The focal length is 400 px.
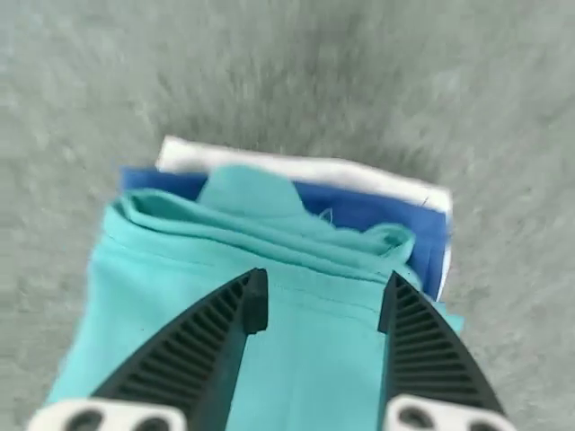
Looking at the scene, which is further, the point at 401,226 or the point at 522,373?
the point at 522,373

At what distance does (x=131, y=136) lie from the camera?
0.677ft

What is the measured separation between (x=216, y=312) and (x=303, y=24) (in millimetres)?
161

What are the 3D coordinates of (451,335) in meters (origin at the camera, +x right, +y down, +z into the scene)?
(0.038, 0.029, 0.098)

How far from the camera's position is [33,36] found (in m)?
0.202

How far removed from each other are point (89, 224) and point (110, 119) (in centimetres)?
5.4

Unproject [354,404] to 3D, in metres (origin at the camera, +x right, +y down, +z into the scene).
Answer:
(0.023, 0.074, 0.159)

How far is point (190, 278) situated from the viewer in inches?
6.12

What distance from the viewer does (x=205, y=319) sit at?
0.105 m

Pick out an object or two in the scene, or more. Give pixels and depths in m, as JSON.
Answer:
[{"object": "folded teal cloth shirt", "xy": [296, 359], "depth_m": 0.159}]

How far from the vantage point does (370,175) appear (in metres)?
0.202

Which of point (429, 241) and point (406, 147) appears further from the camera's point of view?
point (406, 147)

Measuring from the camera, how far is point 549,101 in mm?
217

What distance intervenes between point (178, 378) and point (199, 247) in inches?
2.79

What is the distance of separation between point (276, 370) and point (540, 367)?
157 mm

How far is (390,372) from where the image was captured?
0.088m

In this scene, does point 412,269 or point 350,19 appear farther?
point 350,19

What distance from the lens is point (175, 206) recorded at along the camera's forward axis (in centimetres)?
15.1
